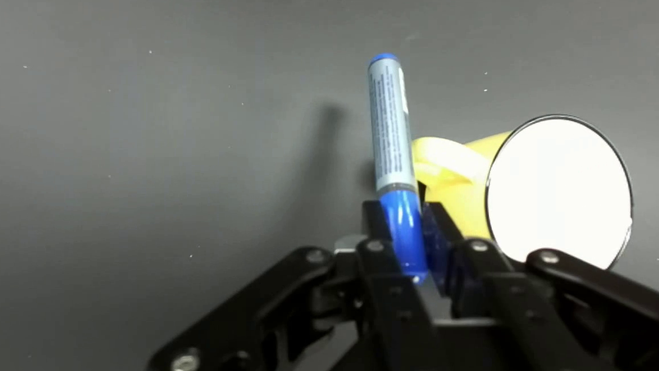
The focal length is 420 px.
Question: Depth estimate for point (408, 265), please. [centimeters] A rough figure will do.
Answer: 16

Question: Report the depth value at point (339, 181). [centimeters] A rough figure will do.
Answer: 29

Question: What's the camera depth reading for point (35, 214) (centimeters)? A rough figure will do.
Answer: 25

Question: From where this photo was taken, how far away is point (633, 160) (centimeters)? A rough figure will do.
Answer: 35

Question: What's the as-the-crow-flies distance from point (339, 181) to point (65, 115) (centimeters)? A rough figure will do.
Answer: 17

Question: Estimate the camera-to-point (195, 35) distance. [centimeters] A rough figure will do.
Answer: 27

